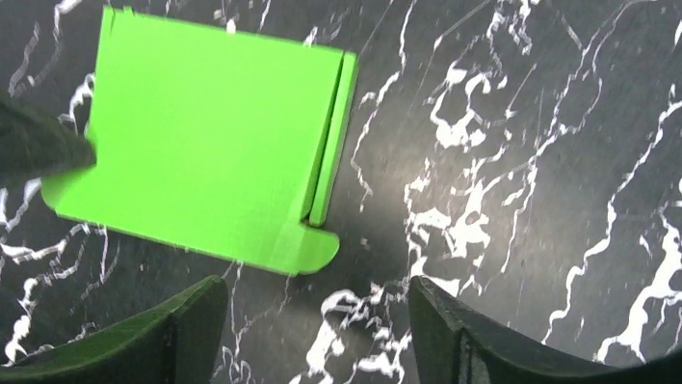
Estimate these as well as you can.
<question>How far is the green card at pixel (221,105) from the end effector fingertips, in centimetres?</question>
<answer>That's about 10.1 cm.</answer>
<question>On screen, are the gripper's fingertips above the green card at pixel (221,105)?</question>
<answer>No.</answer>
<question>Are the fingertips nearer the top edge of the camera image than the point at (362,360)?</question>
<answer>Yes.</answer>
